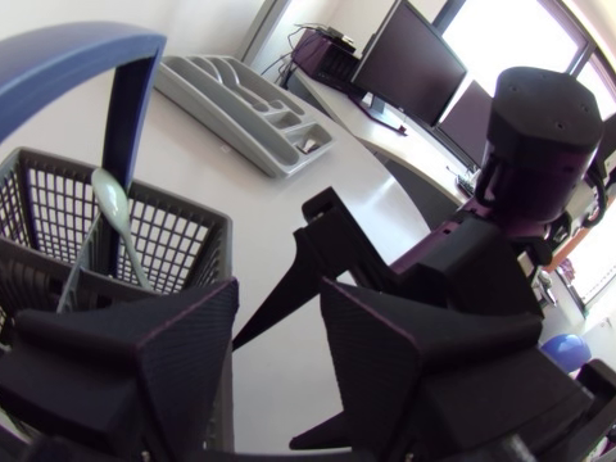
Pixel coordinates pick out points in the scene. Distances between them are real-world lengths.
d(the spot at column 394, row 291, the spot at column 217, row 250): 10 centimeters
d(the spoon seen at column 117, row 204, the organizer seen at column 245, row 109): 41 centimeters
d(the spot at column 225, row 193, the spot at column 333, row 444): 32 centimeters
